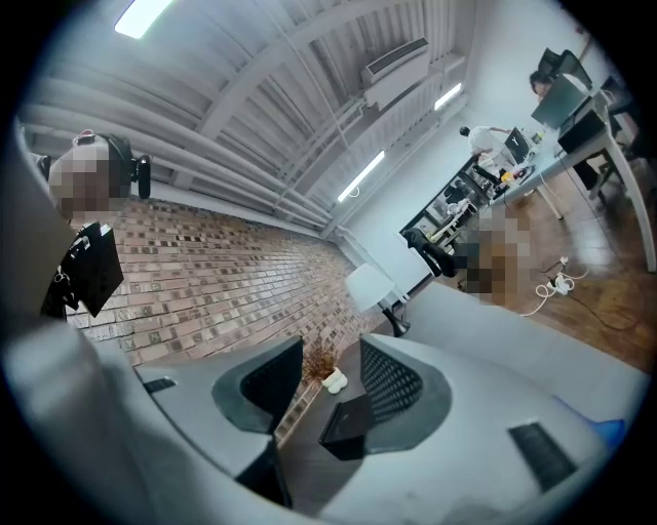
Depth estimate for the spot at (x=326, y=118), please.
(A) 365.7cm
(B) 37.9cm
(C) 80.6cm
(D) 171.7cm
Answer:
(D)
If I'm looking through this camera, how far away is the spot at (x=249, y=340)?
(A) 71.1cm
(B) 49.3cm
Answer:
(A)
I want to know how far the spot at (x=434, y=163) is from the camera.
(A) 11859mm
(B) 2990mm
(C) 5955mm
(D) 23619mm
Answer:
(B)
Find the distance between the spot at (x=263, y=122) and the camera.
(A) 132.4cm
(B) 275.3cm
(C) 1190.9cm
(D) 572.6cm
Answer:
(A)
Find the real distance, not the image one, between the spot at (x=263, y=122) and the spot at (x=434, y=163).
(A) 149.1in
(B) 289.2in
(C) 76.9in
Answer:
(A)
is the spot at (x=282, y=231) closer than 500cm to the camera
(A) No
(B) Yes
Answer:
(B)
